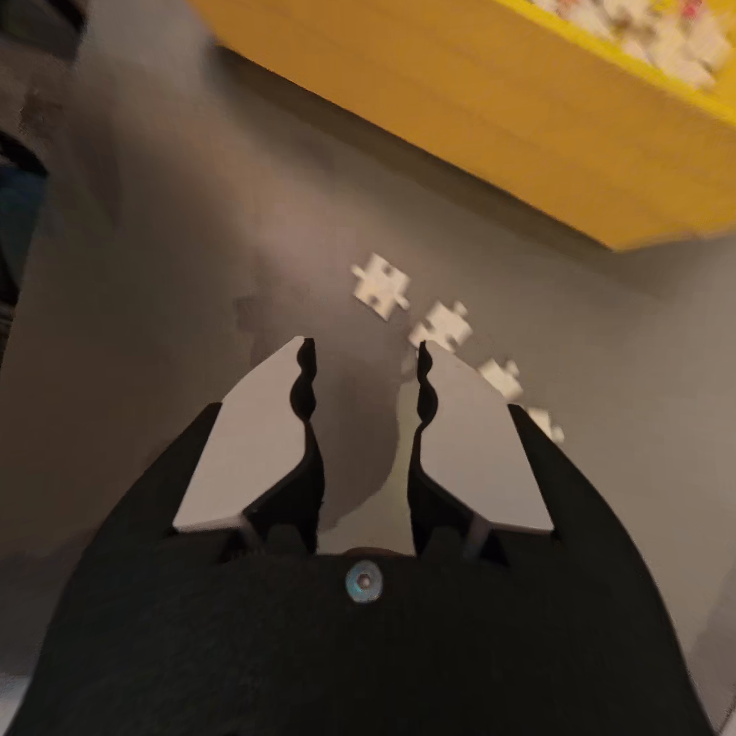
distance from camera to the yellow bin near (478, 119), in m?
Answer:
0.137 meters
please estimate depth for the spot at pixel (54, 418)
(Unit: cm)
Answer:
20.4 centimeters
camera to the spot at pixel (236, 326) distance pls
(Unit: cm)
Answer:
19.7 centimeters
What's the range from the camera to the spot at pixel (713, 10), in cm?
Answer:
17.0 centimeters
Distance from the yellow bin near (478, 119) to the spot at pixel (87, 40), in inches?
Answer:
9.2 inches
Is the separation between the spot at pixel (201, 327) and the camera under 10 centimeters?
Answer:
No
